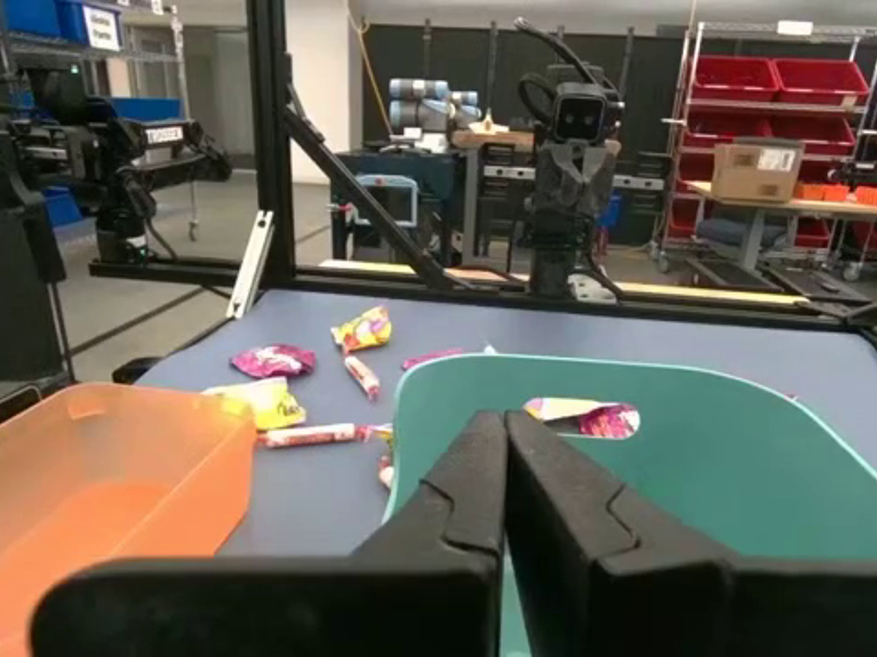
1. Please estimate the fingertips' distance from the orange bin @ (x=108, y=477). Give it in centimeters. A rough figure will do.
36
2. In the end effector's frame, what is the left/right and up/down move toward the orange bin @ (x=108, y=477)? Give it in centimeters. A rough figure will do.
left by 23 and down by 17
